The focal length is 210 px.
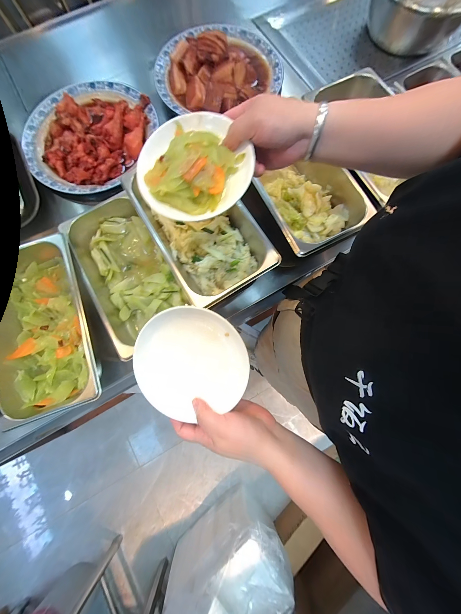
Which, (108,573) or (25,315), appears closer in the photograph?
(25,315)

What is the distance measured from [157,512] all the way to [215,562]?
1.521 feet

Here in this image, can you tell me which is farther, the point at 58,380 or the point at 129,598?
the point at 129,598

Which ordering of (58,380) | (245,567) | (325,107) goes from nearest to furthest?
(325,107), (58,380), (245,567)

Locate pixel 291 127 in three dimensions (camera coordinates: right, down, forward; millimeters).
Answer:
(69, -202, 237)

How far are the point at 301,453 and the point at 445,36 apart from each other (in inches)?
44.38

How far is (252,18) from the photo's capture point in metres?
0.658

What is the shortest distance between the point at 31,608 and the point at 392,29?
2744mm

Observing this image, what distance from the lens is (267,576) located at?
2.482ft

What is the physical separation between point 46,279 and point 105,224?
0.170 metres

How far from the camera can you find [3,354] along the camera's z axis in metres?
0.387

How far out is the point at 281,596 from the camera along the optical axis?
73.6cm

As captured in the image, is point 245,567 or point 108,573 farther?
point 108,573

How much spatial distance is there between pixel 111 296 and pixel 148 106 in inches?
20.47

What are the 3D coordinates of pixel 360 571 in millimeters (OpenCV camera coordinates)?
(138, 280, 222)

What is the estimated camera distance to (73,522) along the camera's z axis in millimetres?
1141

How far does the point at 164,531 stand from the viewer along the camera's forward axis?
111.7 centimetres

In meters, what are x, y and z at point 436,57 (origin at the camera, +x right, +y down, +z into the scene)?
(0.624, -0.755, 0.636)

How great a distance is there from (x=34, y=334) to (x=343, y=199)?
0.696 metres

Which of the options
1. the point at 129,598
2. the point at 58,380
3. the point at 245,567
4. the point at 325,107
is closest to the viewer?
the point at 325,107

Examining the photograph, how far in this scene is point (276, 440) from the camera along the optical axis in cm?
24.4

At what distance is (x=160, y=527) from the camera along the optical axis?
1118 mm

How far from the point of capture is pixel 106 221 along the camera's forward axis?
464mm
